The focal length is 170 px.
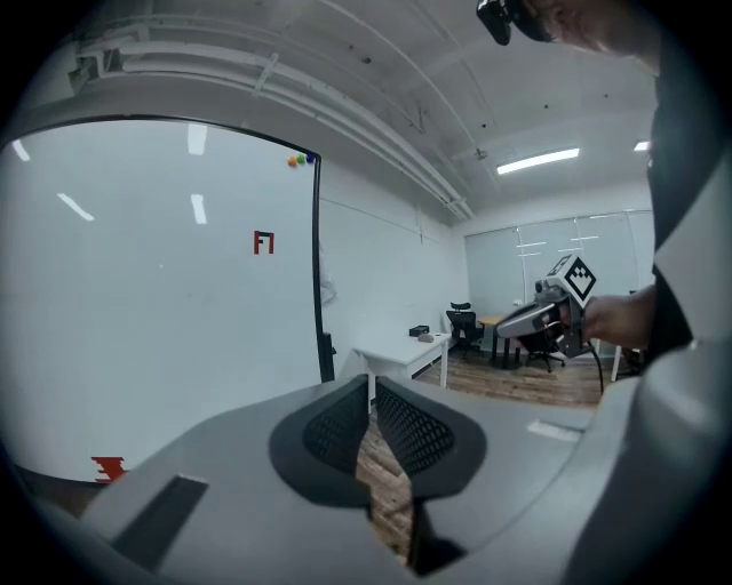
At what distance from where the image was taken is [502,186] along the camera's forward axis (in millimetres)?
2563

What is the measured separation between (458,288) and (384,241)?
2154 millimetres

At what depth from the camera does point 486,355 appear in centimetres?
267.8

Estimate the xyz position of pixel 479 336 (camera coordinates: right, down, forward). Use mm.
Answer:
(1999, 807, 2719)

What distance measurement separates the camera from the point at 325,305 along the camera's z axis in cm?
53.4

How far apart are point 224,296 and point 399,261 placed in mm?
2039

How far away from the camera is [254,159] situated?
34.5 centimetres

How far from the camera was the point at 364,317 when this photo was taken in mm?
1745

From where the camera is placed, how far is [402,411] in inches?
3.08

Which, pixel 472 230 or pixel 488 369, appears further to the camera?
pixel 472 230

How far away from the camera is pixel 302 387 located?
16.65 inches

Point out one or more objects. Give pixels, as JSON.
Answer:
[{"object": "whiteboard", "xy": [161, 309]}]

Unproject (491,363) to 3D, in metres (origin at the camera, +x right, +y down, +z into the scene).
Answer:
(2.032, 1.197, 2.368)

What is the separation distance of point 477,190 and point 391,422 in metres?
4.233

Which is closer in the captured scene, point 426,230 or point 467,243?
point 426,230

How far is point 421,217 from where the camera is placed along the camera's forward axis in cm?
263.6

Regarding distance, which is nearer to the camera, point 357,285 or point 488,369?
point 357,285

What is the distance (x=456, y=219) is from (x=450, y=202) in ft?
3.023
